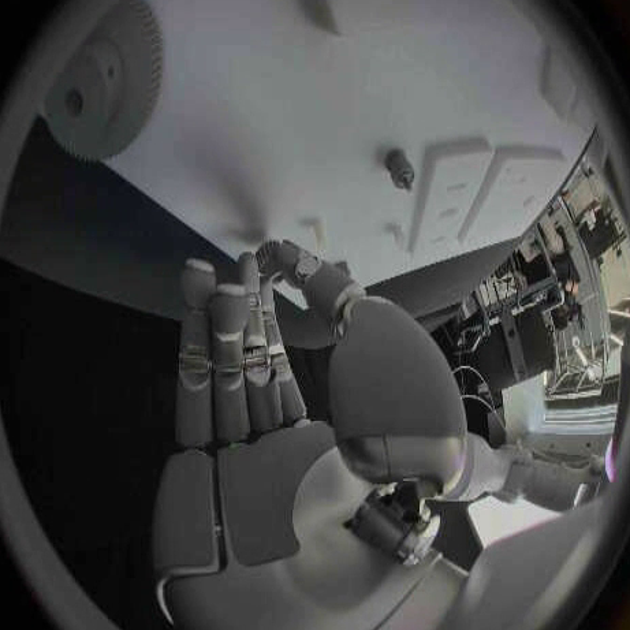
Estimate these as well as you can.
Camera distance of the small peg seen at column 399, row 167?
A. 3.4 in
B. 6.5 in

A

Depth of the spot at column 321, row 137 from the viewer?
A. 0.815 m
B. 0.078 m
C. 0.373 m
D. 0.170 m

B

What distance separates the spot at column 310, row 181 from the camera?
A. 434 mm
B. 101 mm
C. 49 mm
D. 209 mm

B

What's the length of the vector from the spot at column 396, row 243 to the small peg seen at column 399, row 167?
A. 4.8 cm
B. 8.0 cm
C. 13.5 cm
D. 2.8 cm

B

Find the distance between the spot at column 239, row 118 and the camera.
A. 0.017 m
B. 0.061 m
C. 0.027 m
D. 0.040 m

B

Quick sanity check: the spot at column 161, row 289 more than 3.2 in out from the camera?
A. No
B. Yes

B

